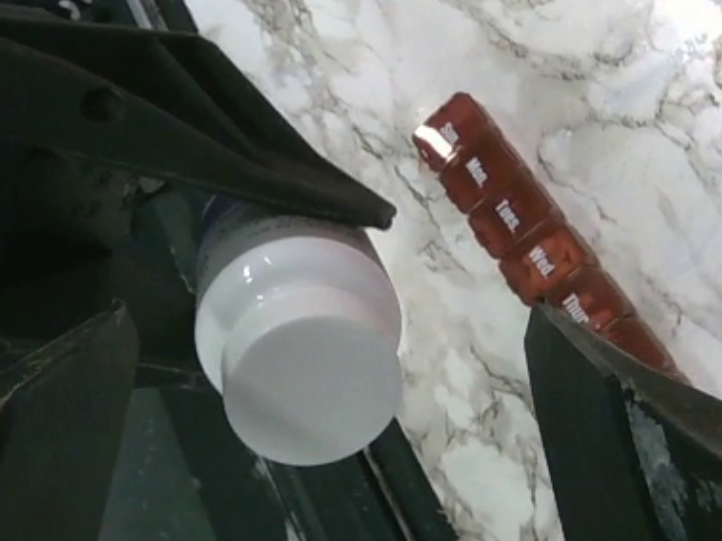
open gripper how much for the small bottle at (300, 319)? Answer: Approximately 48 mm.
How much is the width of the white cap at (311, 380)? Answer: 38 mm wide.
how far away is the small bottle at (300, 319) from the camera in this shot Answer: Roughly 153 mm.
